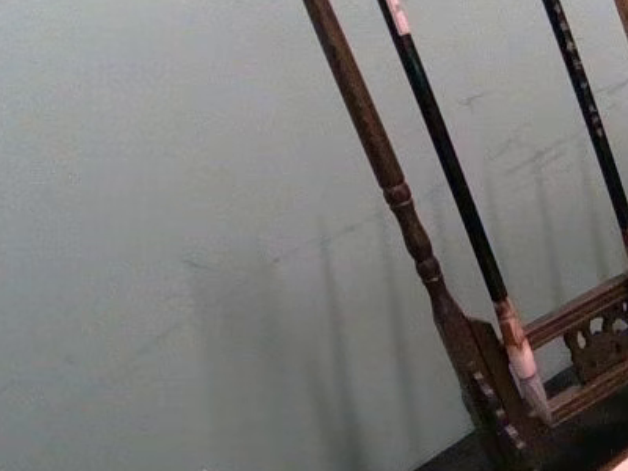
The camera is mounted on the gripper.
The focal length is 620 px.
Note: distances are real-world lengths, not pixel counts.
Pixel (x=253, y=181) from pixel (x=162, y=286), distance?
6.9 centimetres
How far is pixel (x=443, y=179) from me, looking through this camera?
33.2 centimetres
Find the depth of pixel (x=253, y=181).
32.1 centimetres
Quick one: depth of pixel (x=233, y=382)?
32.8 centimetres
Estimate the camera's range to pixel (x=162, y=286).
31.6 centimetres
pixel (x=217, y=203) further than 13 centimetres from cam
yes
